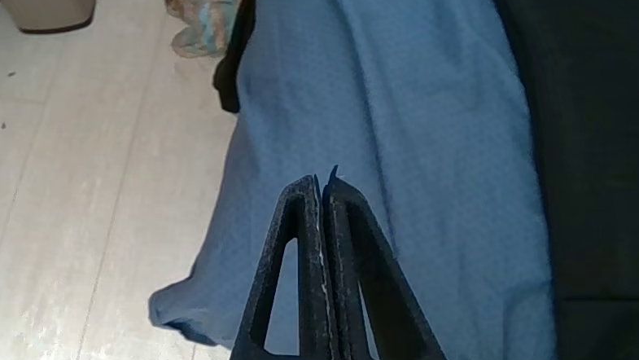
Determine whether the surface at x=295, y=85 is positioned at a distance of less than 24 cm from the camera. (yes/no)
no
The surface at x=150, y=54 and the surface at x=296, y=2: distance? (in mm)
approx. 763 mm
